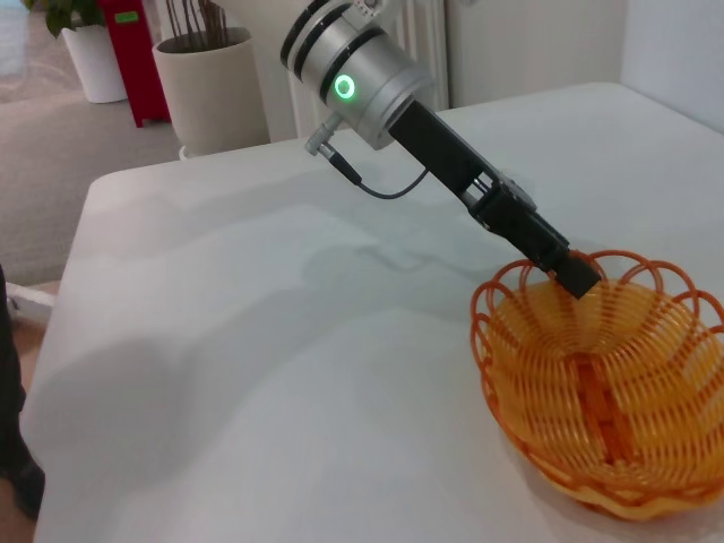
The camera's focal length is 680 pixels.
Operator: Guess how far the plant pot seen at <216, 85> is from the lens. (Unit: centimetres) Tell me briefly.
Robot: It's roughly 172.3 centimeters from the lens.
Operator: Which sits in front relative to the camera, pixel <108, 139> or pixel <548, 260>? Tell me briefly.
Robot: Should be pixel <548, 260>.
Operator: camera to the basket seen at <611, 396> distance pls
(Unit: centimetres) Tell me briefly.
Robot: I'd say 34.6 centimeters.
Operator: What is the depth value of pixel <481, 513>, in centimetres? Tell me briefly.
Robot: Depth: 30.6 centimeters.
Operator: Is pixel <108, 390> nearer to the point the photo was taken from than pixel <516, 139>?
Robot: yes
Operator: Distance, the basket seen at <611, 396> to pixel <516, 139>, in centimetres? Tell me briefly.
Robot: Roughly 38.3 centimeters in a straight line.
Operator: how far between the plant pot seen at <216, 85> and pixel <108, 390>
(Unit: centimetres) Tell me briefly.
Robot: Somewhere around 143.4 centimeters.
